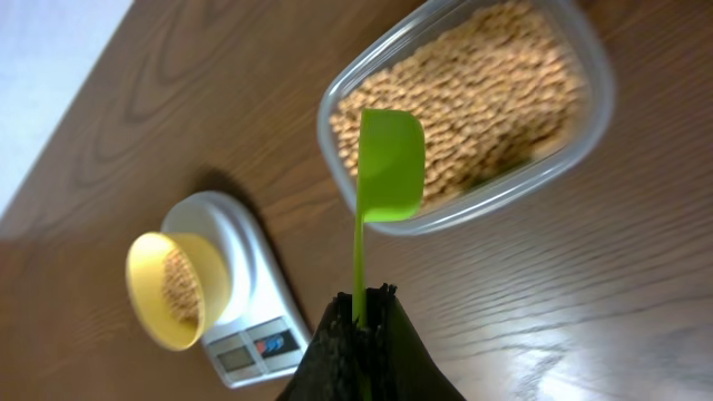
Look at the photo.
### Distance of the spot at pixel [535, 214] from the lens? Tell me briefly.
About 25.6 centimetres from the camera.

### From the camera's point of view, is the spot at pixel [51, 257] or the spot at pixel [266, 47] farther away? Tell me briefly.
It would be the spot at pixel [51, 257].

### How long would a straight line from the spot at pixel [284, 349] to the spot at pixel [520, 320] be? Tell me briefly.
I get 23.2 centimetres.

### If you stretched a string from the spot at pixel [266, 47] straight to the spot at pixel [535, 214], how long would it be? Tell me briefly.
Around 28.4 centimetres.

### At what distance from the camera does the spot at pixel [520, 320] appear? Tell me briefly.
The spot at pixel [520, 320] sits about 27.1 centimetres away.

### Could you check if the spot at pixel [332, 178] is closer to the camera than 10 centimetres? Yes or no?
no

